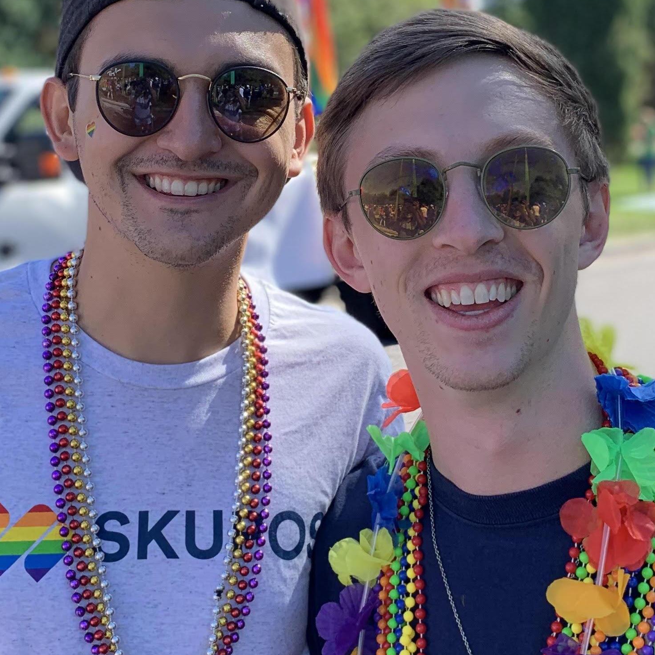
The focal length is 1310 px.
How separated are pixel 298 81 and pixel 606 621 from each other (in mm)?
900

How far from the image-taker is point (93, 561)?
1.60 meters

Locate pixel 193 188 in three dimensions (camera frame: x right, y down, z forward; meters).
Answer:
(-0.18, -0.18, 1.77)

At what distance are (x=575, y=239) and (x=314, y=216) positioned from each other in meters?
5.55

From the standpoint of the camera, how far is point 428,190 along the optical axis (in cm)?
163

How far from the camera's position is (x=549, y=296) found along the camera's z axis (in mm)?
1621

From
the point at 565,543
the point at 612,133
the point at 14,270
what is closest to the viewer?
the point at 565,543

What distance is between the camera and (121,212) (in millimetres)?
1773

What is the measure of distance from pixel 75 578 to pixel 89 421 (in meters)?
0.21

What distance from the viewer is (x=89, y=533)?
161cm

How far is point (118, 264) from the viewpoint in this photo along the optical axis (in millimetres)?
1786

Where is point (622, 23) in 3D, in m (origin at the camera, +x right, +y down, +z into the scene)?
(8.16, -8.35, 37.15)

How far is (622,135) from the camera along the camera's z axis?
36390mm

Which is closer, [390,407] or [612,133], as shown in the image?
[390,407]

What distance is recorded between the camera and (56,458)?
1.64m

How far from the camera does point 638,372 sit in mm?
1736

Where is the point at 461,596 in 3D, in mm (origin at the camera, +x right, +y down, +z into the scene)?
(163, 327, 1570)

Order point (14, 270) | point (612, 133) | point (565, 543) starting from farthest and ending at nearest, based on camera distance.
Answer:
point (612, 133) → point (14, 270) → point (565, 543)

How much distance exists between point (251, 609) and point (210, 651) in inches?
3.1

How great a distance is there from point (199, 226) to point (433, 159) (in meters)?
0.33

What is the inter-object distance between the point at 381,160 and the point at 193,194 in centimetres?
28

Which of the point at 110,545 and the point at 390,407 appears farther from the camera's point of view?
the point at 390,407

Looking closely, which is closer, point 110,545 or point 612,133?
point 110,545
